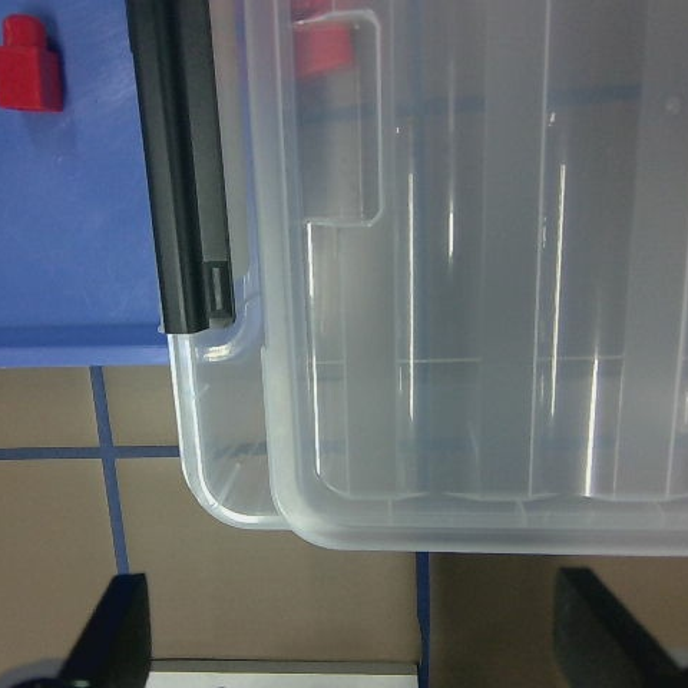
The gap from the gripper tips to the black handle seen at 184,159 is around 176mm.
